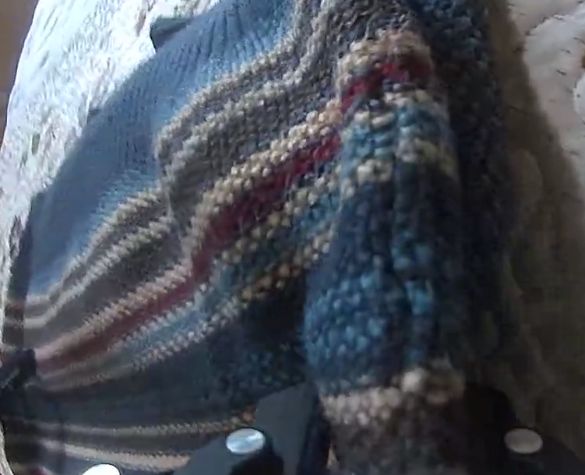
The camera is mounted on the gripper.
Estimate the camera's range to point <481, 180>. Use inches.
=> Roughly 4.3 inches from the viewpoint.
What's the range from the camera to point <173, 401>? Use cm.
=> Estimated at 19.8 centimeters.
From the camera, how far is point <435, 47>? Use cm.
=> Point <435, 47> sits about 11.9 centimeters away.
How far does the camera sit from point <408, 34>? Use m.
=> Roughly 0.108 meters.
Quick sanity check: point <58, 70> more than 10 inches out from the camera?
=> Yes
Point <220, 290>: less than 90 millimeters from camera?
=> No
